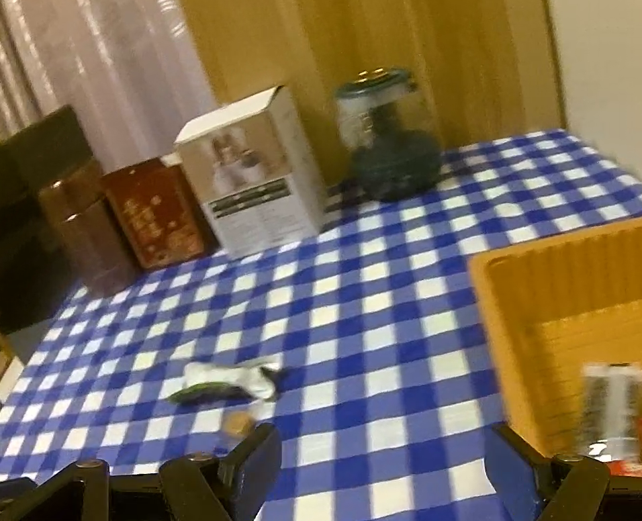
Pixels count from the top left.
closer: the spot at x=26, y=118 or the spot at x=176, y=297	The spot at x=176, y=297.
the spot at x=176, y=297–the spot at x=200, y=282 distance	1.5 inches.
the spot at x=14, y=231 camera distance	35.3 inches.
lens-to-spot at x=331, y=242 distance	24.6 inches.
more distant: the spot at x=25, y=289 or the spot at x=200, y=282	The spot at x=25, y=289.
